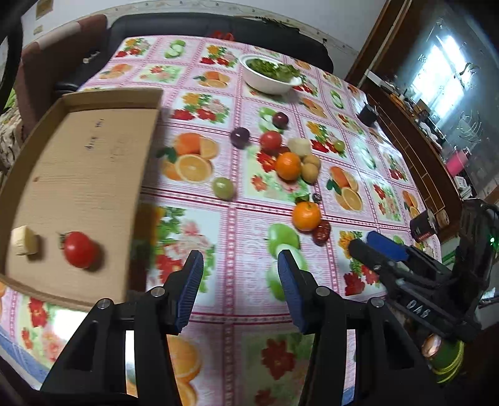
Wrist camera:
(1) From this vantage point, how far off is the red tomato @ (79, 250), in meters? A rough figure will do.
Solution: 0.11 m
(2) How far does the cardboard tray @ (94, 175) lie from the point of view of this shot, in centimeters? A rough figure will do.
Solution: 18 cm
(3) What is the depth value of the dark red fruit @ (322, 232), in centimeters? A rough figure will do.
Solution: 20 cm
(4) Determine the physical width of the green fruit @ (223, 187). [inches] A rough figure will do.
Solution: 1 in
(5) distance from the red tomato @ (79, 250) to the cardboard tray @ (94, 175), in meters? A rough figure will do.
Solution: 0.10 m
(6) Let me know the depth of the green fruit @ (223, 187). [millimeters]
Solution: 203 mm
